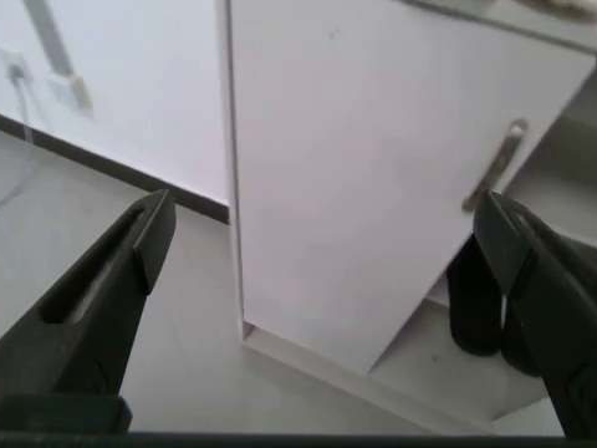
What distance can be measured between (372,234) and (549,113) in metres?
0.21

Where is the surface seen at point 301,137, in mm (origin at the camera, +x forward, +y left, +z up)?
(392, -2, 84)

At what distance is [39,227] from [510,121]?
1.12m

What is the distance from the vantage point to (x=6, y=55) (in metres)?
0.96

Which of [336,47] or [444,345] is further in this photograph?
[444,345]

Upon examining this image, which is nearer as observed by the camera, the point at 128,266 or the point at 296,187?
the point at 128,266

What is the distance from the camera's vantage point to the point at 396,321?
56.9 cm

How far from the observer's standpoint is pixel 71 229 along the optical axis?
1051 millimetres

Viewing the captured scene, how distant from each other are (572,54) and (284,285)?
46.5 centimetres

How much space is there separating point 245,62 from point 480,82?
193 mm

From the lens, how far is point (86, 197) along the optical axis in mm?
1108

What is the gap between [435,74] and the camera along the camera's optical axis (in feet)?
0.99

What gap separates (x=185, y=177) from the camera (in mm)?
1026

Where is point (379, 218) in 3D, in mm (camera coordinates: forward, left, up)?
(435, -86, 6)

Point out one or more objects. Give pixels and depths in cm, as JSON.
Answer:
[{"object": "slim bar handle", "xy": [493, 164], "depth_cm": 33.0}]

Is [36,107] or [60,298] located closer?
[60,298]

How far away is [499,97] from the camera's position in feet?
0.98

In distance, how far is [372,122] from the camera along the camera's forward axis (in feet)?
1.16
